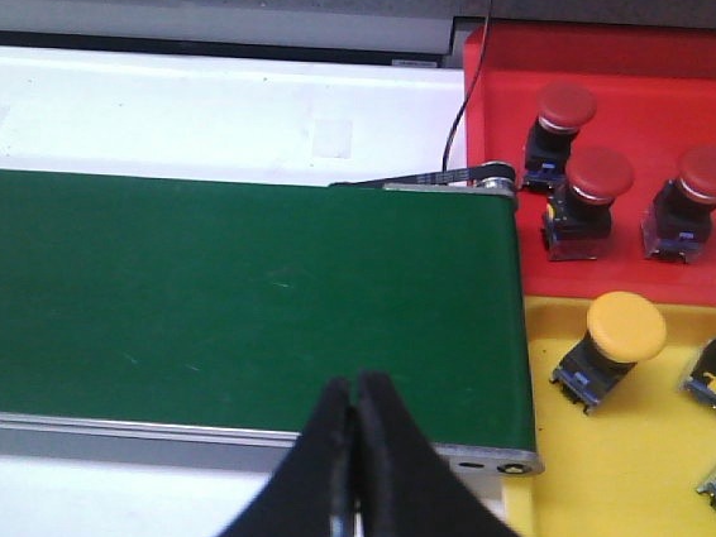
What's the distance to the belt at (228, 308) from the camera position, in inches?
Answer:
12.8 in.
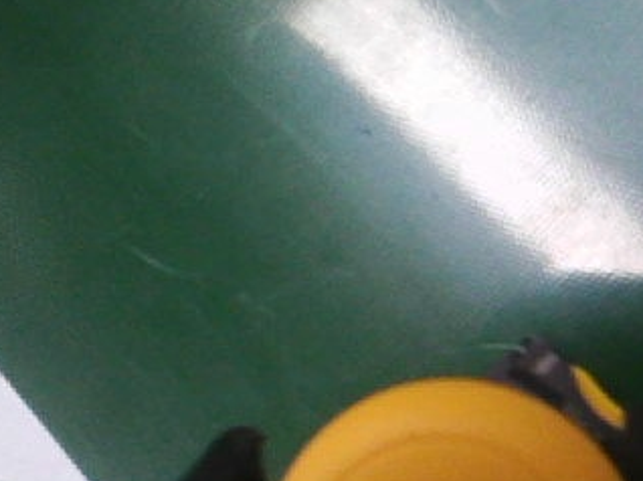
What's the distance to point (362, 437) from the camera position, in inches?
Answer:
3.9 in.
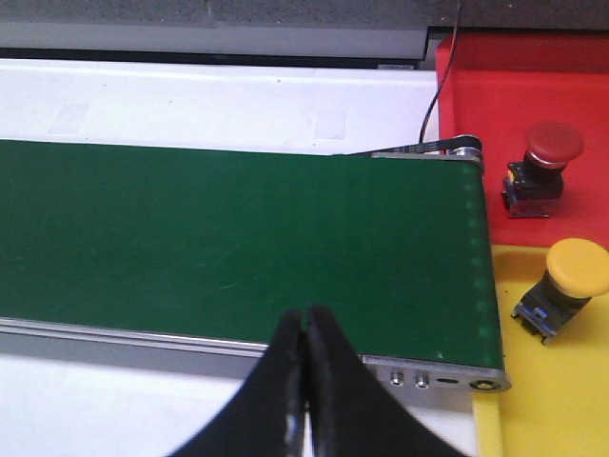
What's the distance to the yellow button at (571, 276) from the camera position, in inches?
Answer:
10.7 in.
